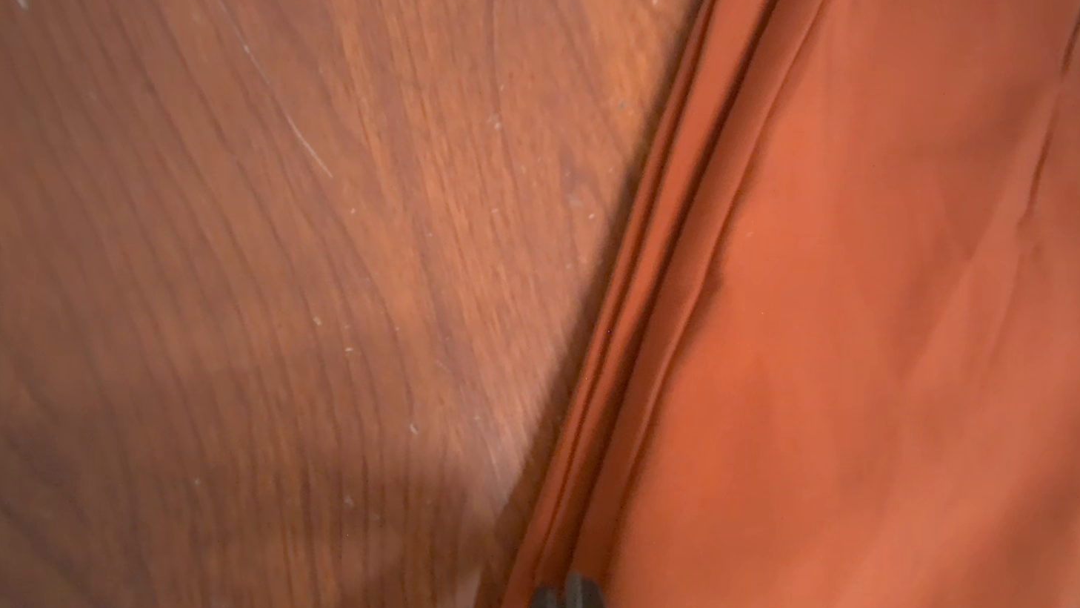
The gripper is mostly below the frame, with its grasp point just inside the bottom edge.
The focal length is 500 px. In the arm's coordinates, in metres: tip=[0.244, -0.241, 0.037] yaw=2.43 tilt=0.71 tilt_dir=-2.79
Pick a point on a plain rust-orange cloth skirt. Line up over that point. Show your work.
Plain rust-orange cloth skirt: pixel (824, 495)
Where the gripper would land: (532, 558)
Gap right in the image ≈ 0.072 m
Gap up in the image ≈ 0.011 m
Image right, in the arm's axes = (cos(yaw), sin(yaw)) = (cos(2.43), sin(2.43)) = (-0.757, 0.653)
Image up, in the arm's axes = (-sin(yaw), cos(yaw)) = (-0.653, -0.757)
Move = gap right × image right + gap up × image up = 0.072 × (-0.757, 0.653) + 0.011 × (-0.653, -0.757) = (-0.062, 0.039) m
New position = tip + move = (0.244, -0.241) + (-0.062, 0.039) = (0.182, -0.202) m
Distance to move = √((-0.062)² + 0.039²) = 0.073 m
Lined up already (within 0.02 m)? 0.073 ≥ 0.02, so no
